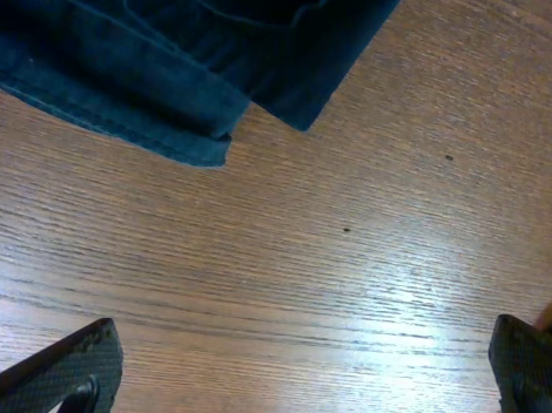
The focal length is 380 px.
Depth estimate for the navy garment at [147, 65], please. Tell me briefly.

Maybe 10.0 cm.

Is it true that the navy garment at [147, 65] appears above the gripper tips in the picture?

Yes.

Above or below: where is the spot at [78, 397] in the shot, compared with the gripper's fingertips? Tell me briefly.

The spot at [78, 397] appears below the gripper's fingertips in the shot.

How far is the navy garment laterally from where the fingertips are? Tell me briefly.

About 4.2 cm left.

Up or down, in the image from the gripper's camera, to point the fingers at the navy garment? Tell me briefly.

Move up in the image.

